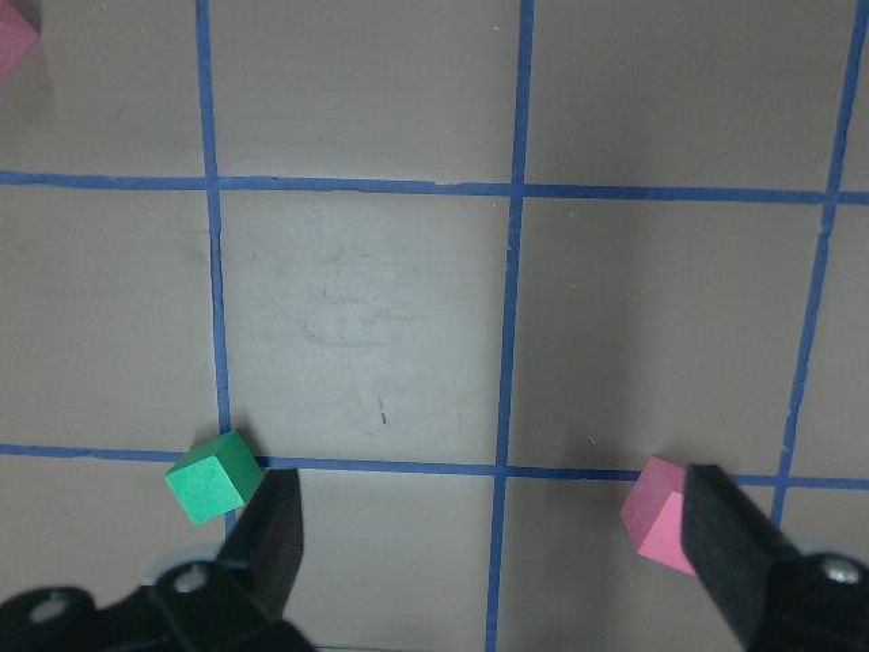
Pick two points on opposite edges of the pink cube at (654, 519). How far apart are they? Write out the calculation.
Physical size ≈ 8.1 cm
Edge pixels: (649, 460), (659, 561)
Size in pixels = sqrt((659 - 649)^2 + (561 - 460)^2) = 101 px
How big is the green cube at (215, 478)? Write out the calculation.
Physical size ≈ 6.0 cm
Edge pixels: (197, 446), (232, 508)
Size in pixels = sqrt((232 - 197)^2 + (508 - 446)^2) = 71 px
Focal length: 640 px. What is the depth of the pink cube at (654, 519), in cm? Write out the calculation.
Distance from the camera = focal length * physical size / size in pixels = 640 * 8.1 / 101 = 51.3 cm
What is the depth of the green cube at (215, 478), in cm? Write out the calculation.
Distance from the camera = focal length * physical size / size in pixels = 640 * 6.0 / 71 = 54.1 cm
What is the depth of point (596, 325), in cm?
51.3
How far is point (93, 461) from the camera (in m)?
0.563
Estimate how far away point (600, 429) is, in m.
0.534
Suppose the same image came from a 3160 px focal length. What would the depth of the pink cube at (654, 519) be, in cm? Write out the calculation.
Distance from the camera = focal length * physical size / size in pixels = 3160 * 8.1 / 101 = 253.4 cm
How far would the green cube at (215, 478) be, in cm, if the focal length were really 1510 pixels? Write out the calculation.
Distance from the camera = focal length * physical size / size in pixels = 1510 * 6.0 / 71 = 127.6 cm
